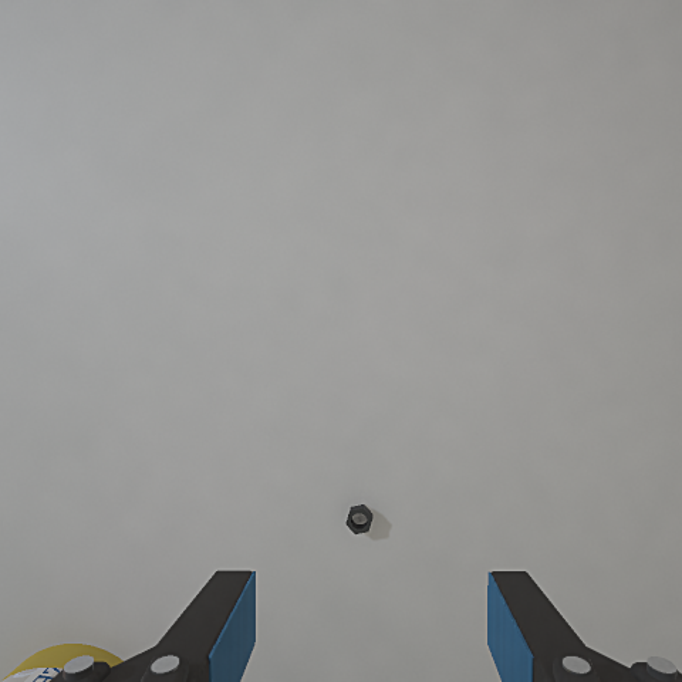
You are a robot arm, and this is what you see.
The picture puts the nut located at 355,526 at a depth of 19.6 cm.
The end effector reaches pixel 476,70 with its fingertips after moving 4.2 cm to the right, 17.9 cm up and 6.9 cm forward.
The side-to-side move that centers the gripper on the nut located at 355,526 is 0.7 cm to the left.
